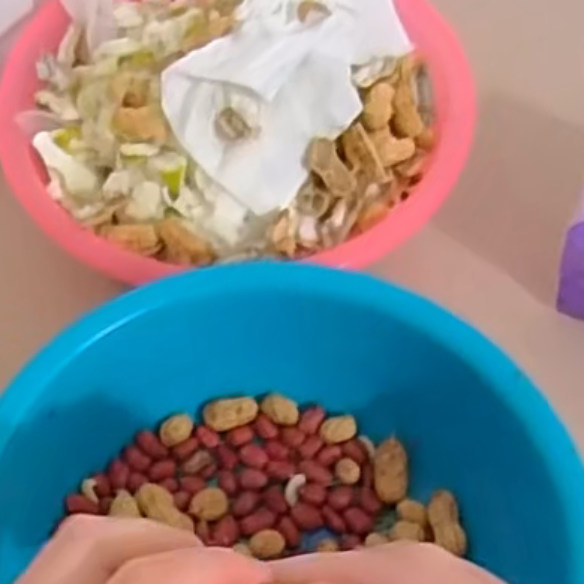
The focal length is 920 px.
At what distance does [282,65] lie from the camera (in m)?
0.422

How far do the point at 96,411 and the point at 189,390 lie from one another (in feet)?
0.155

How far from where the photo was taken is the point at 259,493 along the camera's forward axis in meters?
0.395

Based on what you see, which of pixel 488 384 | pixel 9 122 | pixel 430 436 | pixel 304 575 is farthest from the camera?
pixel 9 122

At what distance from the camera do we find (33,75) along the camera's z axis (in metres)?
0.459

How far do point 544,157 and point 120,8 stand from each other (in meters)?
0.245

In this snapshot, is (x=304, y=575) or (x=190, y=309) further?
(x=190, y=309)

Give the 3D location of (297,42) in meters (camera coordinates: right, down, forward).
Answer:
(0.001, -0.110, 0.423)

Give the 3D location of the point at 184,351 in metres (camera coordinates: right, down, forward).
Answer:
(-0.046, 0.025, 0.389)

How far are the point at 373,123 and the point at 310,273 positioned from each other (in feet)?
0.329

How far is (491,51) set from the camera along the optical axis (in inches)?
23.00

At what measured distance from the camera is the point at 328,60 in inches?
17.12

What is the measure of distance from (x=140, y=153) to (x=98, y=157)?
0.032 meters

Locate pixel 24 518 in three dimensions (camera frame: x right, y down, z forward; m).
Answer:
(-0.105, 0.088, 0.347)

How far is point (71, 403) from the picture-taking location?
1.172 ft

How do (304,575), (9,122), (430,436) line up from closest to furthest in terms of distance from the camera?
1. (304,575)
2. (430,436)
3. (9,122)

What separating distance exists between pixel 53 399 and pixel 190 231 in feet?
0.342

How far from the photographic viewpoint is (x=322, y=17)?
0.431m

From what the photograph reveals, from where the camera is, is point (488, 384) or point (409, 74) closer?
point (488, 384)

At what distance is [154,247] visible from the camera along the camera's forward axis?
41.3cm

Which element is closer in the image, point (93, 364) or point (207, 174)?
point (93, 364)

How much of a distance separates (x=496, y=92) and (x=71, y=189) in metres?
0.268

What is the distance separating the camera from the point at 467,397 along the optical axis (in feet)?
1.183
